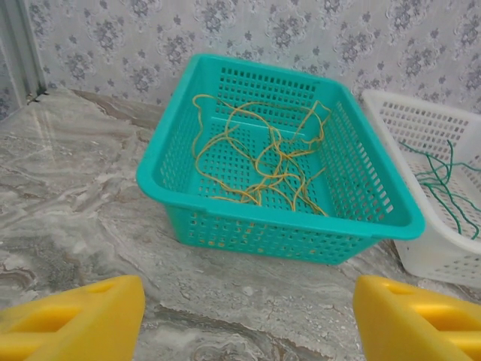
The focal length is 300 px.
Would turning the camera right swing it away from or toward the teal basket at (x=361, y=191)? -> toward
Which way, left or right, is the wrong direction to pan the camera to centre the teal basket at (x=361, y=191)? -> left
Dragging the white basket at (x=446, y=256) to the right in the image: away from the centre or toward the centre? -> away from the centre
